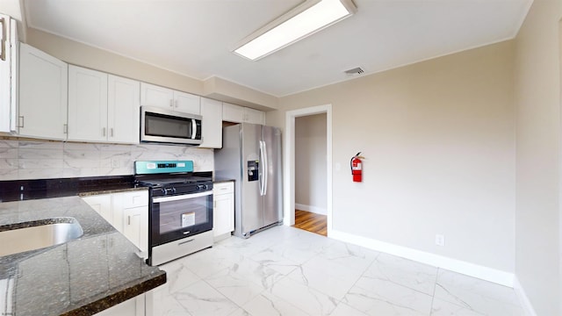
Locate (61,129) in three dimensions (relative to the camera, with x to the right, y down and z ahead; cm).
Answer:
(-207, -27, 201)

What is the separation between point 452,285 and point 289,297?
1.60 m

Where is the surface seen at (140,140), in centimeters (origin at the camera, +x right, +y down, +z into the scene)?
(-168, -20, 255)

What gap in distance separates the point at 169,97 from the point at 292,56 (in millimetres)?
1680

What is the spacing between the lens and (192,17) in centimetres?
179

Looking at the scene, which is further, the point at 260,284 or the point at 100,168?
the point at 100,168

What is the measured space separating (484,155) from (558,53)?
1.17m

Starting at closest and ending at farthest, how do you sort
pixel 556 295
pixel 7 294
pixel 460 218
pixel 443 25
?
pixel 7 294, pixel 556 295, pixel 443 25, pixel 460 218

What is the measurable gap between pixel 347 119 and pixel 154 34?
2.51m

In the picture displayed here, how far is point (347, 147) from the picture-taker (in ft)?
10.2

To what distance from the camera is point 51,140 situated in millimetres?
2170

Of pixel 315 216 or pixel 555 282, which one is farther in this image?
pixel 315 216

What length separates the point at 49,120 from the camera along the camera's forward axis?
1921 millimetres

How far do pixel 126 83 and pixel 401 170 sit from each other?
3442 mm

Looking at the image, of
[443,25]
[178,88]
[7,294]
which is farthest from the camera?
[178,88]

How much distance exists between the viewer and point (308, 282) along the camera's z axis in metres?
2.13

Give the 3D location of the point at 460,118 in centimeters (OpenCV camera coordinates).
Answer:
(193, -43, 230)

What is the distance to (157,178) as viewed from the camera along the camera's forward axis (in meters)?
2.88

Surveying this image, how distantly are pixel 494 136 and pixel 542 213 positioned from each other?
99 centimetres

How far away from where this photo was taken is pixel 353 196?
3.08m

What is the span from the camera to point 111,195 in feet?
7.08

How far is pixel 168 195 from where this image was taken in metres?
2.51

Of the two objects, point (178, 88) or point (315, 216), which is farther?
point (315, 216)
